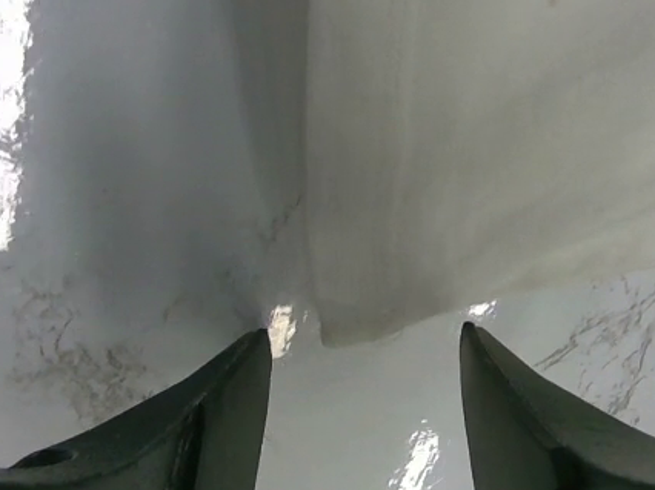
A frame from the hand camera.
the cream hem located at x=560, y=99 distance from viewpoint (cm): 14.7
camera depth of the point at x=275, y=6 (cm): 12.4
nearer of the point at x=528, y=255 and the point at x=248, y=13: point at x=248, y=13
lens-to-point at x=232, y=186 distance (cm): 13.5
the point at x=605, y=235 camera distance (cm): 16.8
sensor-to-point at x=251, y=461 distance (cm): 12.7
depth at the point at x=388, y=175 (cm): 14.4
